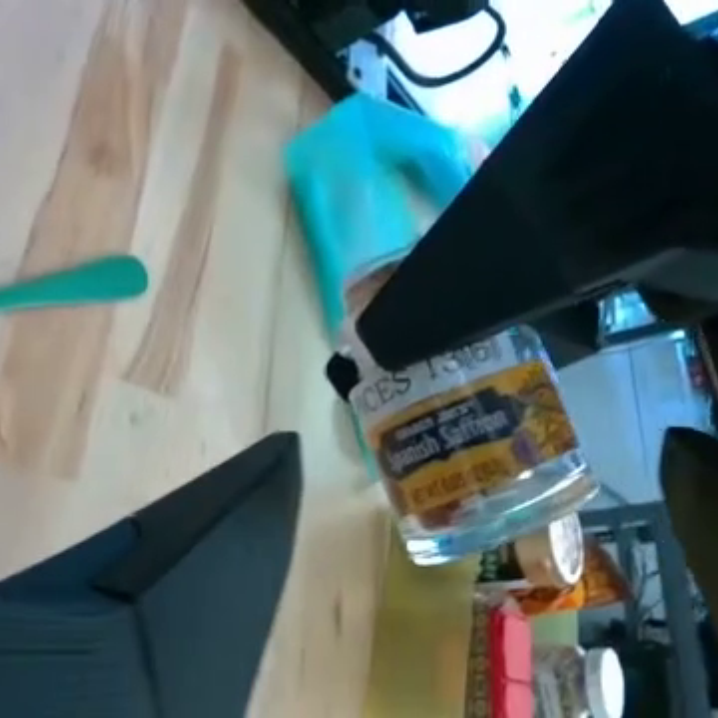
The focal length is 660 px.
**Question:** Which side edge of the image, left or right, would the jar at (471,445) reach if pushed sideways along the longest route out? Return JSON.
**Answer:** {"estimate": "left"}

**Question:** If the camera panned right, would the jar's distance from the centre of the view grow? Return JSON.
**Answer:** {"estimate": "no"}

